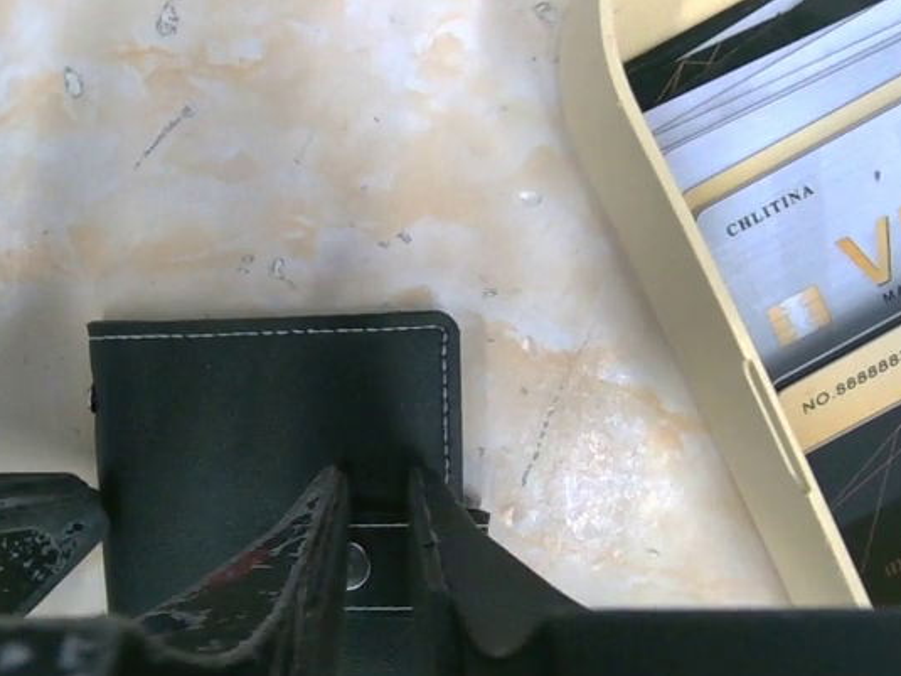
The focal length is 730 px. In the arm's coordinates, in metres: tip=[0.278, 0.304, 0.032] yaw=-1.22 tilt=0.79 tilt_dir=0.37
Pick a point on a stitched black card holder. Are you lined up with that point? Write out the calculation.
Stitched black card holder: at (239, 402)
Going straight down, the gripper lands at: (383, 471)
Offset right in the picture ~ -0.031 m
Offset up in the picture ~ 0.015 m
Picture right, in the arm's axes = (cos(yaw), sin(yaw)) = (cos(-1.22), sin(-1.22)) = (0.344, -0.939)
Picture up, in the arm's axes = (-sin(yaw), cos(yaw)) = (0.939, 0.344)
Move = offset right * picture right + offset up * picture up = -0.031 * (0.344, -0.939) + 0.015 * (0.939, 0.344) = (0.003, 0.034) m
Target = tip + move = (0.278, 0.304) + (0.003, 0.034) = (0.281, 0.338) m
Distance to move = sqrt(0.003**2 + 0.034**2) = 0.034 m
Lined up (within 0.02 m)? 0.034 >= 0.02, so no
